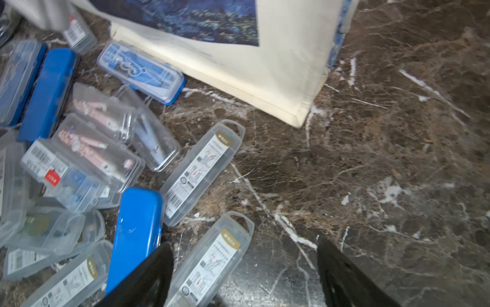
Which way, and how far, should the hand shift sideways to be centered on the blue case located at (50, 94)?
1) 31.8 cm right
2) 31.8 cm left
Answer:
2
Q: in the gripper frame, how should the end effector translate to align with the blue-based case located at (150, 76)?
1) 13.9 cm right, 6.9 cm up
2) 13.9 cm left, 6.9 cm up
3) 13.9 cm right, 6.9 cm down
4) 13.9 cm left, 6.9 cm down
Answer:
2
In the gripper frame, how far must I translate up or down so I'm aligned with the blue case located at (50, 94)?
1) 4.2 cm up
2) 4.2 cm down
Answer:
1
